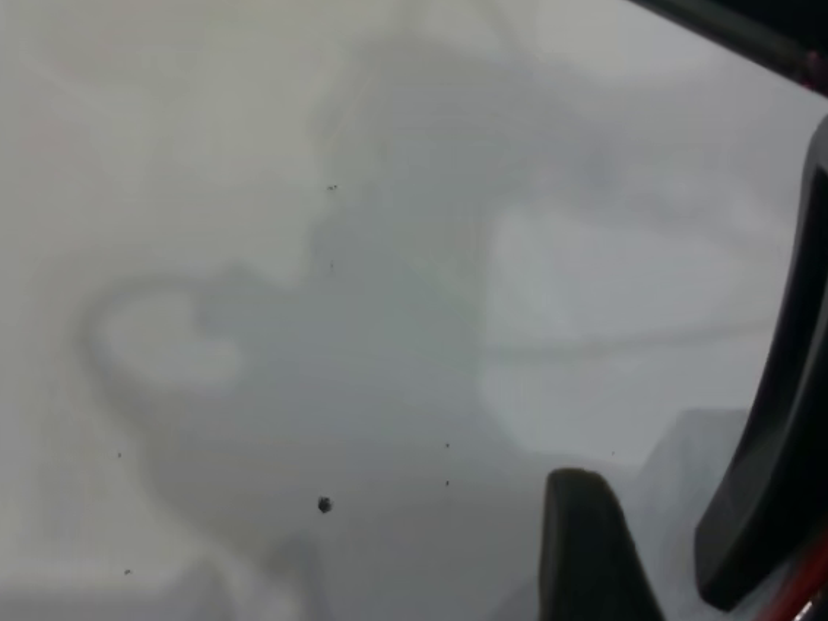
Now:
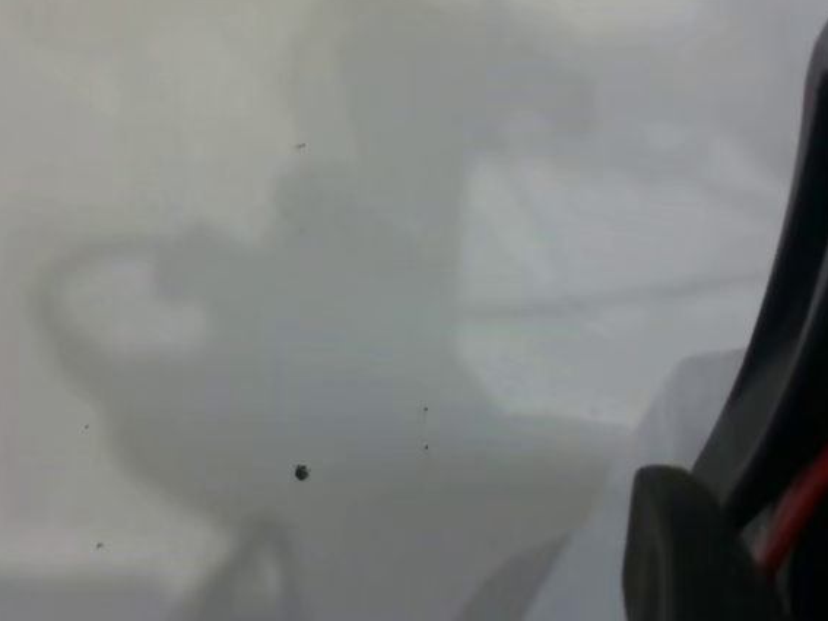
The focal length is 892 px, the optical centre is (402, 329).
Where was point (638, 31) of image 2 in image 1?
[659, 83]
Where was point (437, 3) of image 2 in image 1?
[465, 55]
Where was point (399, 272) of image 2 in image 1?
[423, 312]
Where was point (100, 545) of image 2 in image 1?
[127, 572]
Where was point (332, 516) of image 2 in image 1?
[353, 548]
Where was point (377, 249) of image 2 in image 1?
[402, 289]
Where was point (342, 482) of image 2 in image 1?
[363, 515]
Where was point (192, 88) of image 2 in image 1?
[231, 133]
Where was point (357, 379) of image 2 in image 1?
[380, 415]
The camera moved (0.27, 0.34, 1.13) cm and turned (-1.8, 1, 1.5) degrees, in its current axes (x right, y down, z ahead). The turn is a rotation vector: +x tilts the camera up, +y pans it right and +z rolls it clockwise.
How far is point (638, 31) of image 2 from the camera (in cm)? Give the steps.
Same point in image 1: (659, 83)
Lens distortion: small
Corrected for the turn = (659, 83) rotated by (1.8, -1, -1.5) degrees = (638, 47)
Shift in y = 47 - 31 = 16 px
Pixels from centre = 47 - 329 = -282 px
Depth = (focal length * move down - pixels from centre * move ahead) / shift = (892 * 0.34 - (-282) * 1.13) / 16 = (303.28 - (-318.66)) / 16 = 621.94 / 16 = 38.9 cm
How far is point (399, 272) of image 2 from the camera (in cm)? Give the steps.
Same point in image 1: (423, 312)
Lens distortion: small
Corrected for the turn = (423, 312) rotated by (1.8, -1, -1.5) degrees = (407, 284)
Shift in y = 284 - 272 = 12 px
Pixels from centre = 284 - 329 = -45 px
Depth = (focal length * move down - pixels from centre * move ahead) / shift = (892 * 0.34 - (-45) * 1.13) / 12 = (303.28 - (-50.85)) / 12 = 354.13 / 12 = 29.5 cm
